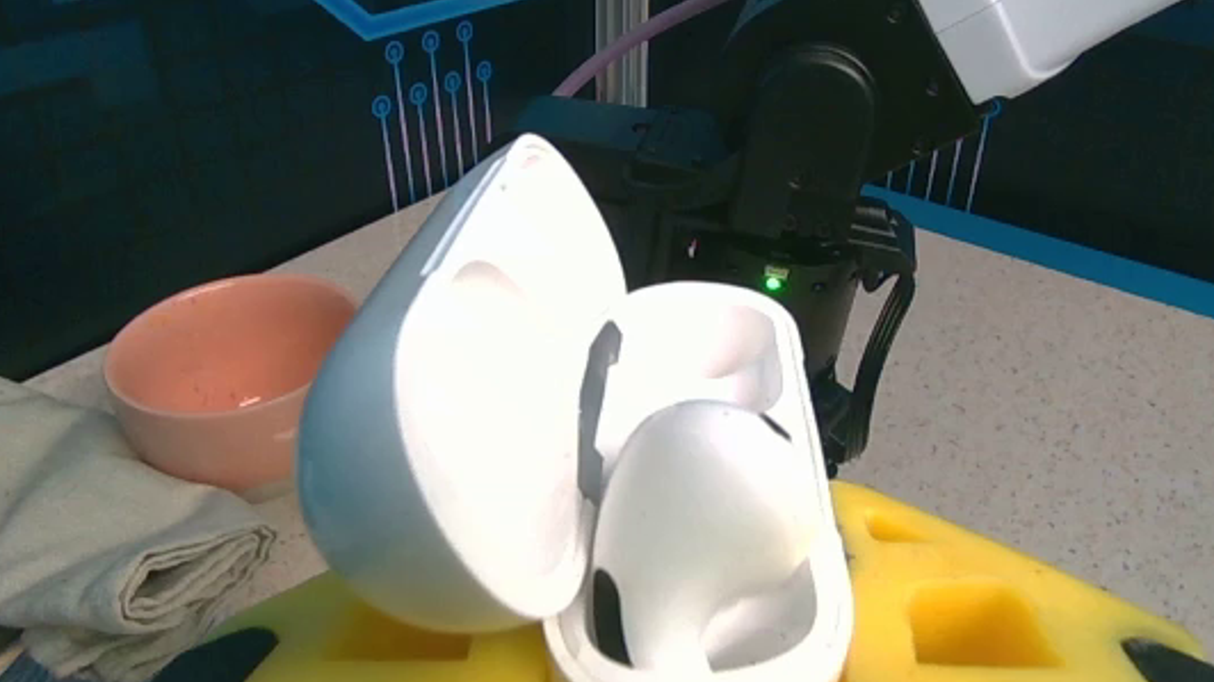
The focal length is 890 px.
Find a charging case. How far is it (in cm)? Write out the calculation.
Position in the image: (478, 402)
Opposite edges: (366, 303), (843, 660)
Span in pixels = sqrt((843 - 366)**2 + (660 - 303)**2) = 596 px
Actual span ~ 4.1 cm
Depth = focal length * actual span / span in pixels = 890 * 4.1 / 596 = 6.1 cm
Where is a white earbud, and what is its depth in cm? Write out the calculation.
Position in the image: (710, 512)
Opposite edges: (604, 499), (785, 580)
Span in pixels = sqrt((785 - 604)**2 + (580 - 499)**2) = 198 px
Actual span ~ 1.5 cm
Depth = focal length * actual span / span in pixels = 890 * 1.5 / 198 = 6.7 cm
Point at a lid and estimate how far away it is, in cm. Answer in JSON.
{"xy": [523, 281], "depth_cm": 7.6}
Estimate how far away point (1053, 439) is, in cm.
49.8
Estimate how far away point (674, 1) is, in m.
0.857
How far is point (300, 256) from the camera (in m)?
0.645
